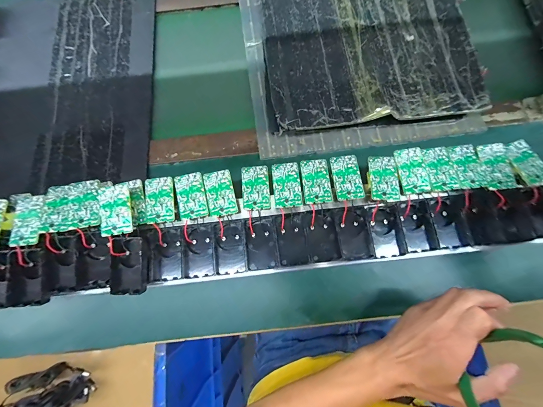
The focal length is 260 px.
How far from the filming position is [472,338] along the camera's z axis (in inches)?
10.12

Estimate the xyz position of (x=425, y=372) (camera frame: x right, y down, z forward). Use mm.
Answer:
(167, 183, 276)

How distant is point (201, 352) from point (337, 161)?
576mm

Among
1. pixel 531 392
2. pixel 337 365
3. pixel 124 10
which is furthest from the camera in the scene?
pixel 124 10

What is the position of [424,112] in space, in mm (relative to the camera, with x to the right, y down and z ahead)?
(253, -150, 421)

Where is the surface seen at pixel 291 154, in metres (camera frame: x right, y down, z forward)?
(0.035, -0.086, 0.448)

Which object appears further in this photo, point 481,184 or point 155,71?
point 155,71

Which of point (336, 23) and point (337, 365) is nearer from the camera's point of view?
point (337, 365)

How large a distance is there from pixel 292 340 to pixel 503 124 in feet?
1.804

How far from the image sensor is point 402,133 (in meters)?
0.450

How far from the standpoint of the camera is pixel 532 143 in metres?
0.463

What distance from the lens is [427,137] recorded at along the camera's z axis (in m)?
0.449

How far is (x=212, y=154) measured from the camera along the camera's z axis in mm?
463

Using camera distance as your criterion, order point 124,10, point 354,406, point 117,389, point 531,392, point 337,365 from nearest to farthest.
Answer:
point 354,406 < point 337,365 < point 117,389 < point 531,392 < point 124,10

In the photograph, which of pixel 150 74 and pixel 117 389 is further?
pixel 150 74

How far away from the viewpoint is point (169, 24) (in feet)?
1.760

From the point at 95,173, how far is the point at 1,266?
0.597 ft

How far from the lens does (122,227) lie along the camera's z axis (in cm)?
32.3

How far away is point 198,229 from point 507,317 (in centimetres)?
61.1

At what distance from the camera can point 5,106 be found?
1.613 feet

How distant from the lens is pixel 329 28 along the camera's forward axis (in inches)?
18.30

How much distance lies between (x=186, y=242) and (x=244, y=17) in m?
0.474

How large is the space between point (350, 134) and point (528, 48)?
40.3 cm
